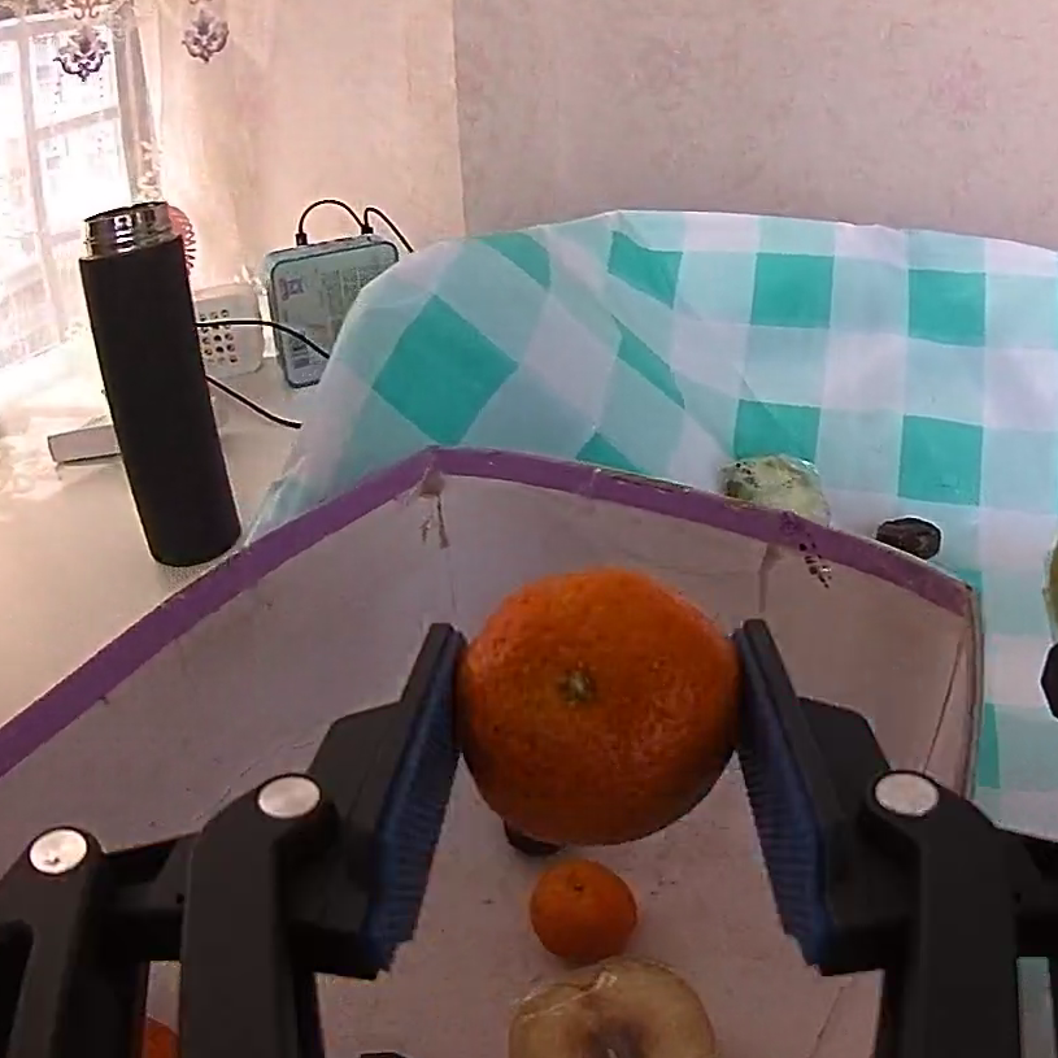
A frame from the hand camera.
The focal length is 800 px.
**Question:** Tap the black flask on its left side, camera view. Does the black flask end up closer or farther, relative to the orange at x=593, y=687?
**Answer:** Closer.

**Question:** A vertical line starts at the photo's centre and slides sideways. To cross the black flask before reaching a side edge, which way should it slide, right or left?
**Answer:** Left.

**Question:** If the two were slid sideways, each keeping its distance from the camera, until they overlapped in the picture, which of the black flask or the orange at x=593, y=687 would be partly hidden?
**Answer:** The black flask.

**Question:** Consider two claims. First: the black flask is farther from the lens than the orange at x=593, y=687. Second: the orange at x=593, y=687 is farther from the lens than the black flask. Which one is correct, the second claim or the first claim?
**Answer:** The first claim.

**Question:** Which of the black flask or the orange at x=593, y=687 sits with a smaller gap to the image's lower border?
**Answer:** The orange.

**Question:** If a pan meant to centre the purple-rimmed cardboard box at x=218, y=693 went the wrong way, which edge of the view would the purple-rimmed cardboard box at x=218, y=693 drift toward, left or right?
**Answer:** Left.

